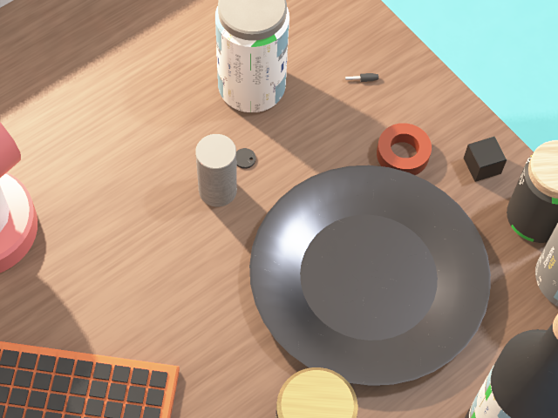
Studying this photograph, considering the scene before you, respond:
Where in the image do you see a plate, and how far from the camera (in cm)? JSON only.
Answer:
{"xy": [370, 274], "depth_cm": 121.4}

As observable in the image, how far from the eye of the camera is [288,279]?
1.205 metres

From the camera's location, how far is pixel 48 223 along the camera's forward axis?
4.058ft

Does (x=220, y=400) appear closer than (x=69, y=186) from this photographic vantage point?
Yes

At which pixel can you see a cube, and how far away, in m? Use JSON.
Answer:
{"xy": [485, 158], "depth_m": 1.250}

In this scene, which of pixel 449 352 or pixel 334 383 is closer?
pixel 334 383

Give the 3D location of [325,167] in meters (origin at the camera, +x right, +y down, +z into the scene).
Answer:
(0.052, -0.046, 1.278)

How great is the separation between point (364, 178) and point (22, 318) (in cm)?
39.4

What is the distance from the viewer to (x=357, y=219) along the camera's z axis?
1244 millimetres

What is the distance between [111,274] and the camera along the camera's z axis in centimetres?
121.1

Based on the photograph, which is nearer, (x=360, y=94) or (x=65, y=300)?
(x=65, y=300)

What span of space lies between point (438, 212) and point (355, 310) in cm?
14.5

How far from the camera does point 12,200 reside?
3.967 ft

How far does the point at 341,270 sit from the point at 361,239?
4.3 centimetres

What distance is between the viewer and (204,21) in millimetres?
1366

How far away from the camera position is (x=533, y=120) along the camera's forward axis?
7.057 ft

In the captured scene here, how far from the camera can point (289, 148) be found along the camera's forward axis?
1.288 metres

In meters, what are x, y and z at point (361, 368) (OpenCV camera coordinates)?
(0.083, 0.161, 1.154)

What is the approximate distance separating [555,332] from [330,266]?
37.1 centimetres
